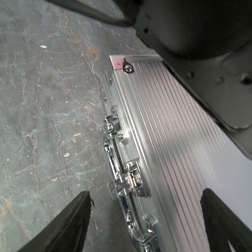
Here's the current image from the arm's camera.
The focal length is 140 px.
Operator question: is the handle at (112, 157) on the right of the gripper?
No
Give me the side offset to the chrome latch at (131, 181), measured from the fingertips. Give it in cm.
left 1.1
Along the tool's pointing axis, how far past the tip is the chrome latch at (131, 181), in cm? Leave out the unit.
2.1
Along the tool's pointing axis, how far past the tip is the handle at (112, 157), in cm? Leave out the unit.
5.7
